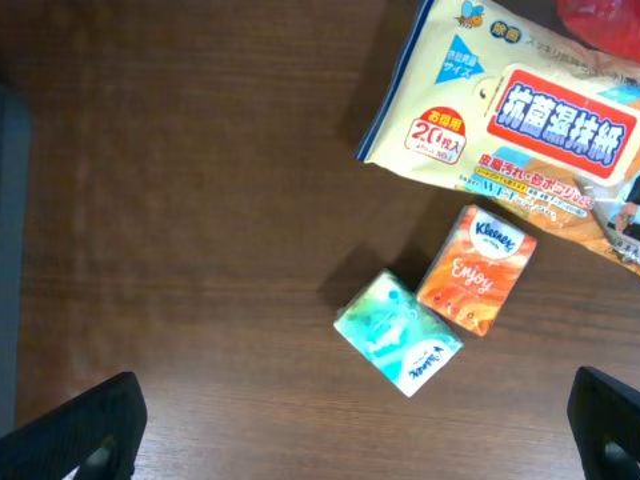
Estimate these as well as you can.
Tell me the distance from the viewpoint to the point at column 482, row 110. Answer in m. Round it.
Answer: approximately 0.27 m
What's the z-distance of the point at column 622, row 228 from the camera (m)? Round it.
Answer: approximately 0.26 m
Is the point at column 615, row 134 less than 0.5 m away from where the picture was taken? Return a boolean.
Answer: true
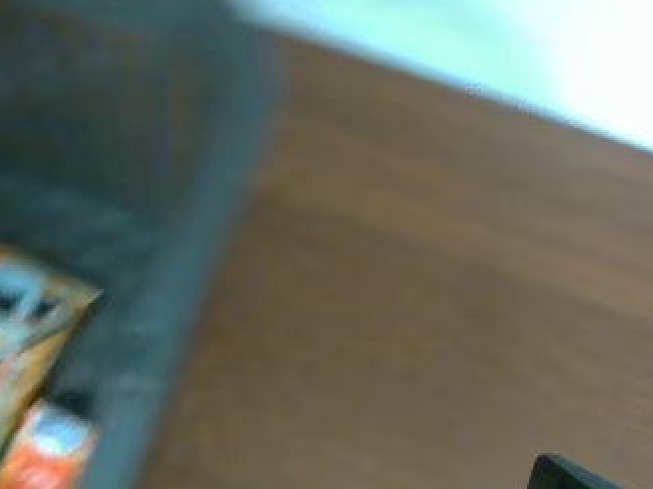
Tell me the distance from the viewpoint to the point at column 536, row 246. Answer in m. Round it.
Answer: approximately 0.57 m
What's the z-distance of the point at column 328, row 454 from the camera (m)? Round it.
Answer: approximately 0.49 m
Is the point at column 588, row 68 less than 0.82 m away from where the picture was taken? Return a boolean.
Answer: true
